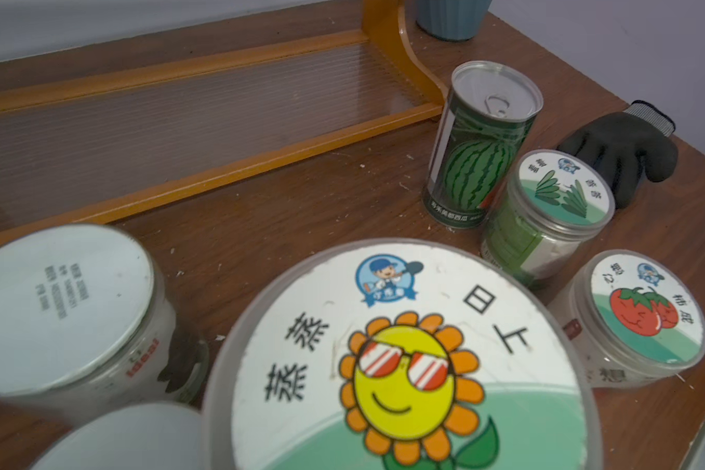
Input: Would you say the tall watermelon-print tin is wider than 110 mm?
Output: No.
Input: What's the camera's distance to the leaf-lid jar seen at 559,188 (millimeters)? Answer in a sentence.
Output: The range from the camera to the leaf-lid jar seen at 559,188 is 277 mm.
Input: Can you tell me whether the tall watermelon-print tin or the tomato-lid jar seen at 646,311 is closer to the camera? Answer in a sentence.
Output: In this photo, of the tall watermelon-print tin and the tomato-lid jar seen at 646,311, the one closer to the camera is the tomato-lid jar.
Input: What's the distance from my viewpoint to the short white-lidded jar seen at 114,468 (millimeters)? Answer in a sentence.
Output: The camera sees the short white-lidded jar seen at 114,468 at a depth of 127 mm.
